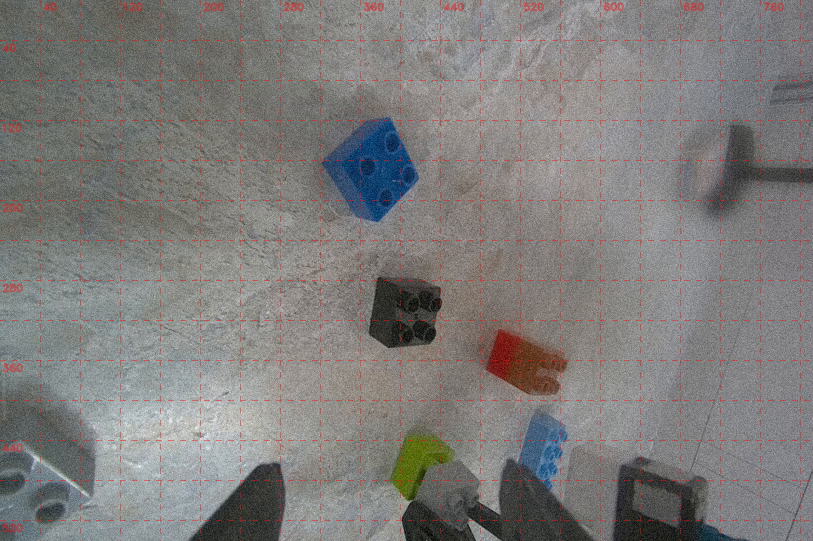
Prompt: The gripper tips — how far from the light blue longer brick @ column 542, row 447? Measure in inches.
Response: 11.1 in.

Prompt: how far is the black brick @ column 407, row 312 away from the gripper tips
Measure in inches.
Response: 3.9 in.

